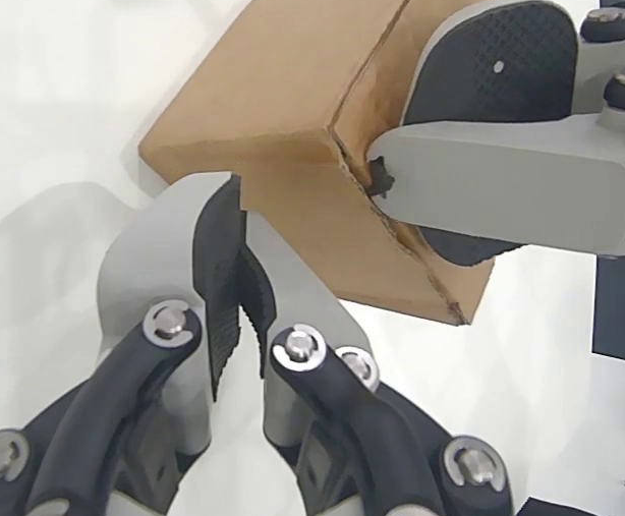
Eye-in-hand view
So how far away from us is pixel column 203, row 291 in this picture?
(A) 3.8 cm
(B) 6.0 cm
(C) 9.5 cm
(C)
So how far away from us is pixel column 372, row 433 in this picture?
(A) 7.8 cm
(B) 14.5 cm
(A)
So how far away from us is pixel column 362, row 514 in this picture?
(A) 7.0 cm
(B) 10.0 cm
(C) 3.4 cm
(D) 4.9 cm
(A)
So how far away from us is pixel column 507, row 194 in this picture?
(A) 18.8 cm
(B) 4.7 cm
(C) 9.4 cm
(C)
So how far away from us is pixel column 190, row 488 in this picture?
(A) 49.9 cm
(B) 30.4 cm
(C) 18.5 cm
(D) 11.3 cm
(C)
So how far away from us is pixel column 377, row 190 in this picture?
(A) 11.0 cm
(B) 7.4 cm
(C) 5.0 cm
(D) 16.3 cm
(A)
